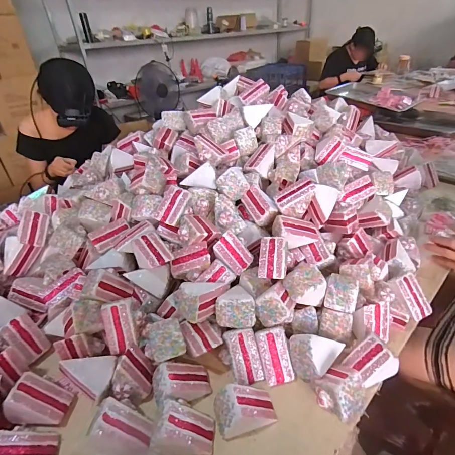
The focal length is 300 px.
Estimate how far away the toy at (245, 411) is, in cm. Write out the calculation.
Endpoints: (215, 419), (270, 399)
Actual size ≈ 8.8 cm
Size in pixels = √((270 − 215)² + (419 − 399)²) = 59 px
Distance = focal length × actual size ÷ size in pixels = 300 × 8.8 ÷ 59 = 44.7 cm
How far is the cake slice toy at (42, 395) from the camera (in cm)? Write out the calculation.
Endpoints: (9, 391), (62, 420)
Actual size ≈ 9.6 cm
Size in pixels = √((62 − 9)² + (420 − 391)²) = 60 px
Distance = focal length × actual size ÷ size in pixels = 300 × 9.6 ÷ 60 = 48.0 cm
